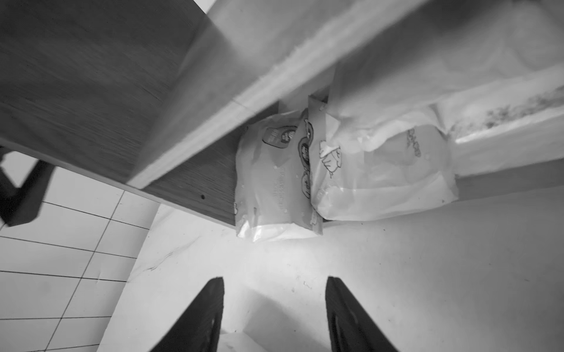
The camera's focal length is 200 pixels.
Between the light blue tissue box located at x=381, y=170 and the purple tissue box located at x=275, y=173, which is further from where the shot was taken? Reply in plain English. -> My answer is the purple tissue box.
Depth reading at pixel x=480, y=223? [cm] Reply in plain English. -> Estimated at 14.0 cm.
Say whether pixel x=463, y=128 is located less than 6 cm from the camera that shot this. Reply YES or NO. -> NO
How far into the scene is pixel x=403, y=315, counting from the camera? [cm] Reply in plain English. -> Around 14.7 cm.
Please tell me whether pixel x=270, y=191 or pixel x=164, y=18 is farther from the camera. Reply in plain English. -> Pixel x=164, y=18 lies farther out.
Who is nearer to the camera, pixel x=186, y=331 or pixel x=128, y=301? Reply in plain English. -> Pixel x=186, y=331.
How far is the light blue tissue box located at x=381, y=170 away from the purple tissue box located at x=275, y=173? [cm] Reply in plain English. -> ~9.7 cm
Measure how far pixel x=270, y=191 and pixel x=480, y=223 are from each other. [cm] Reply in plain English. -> Looks like 16.2 cm.
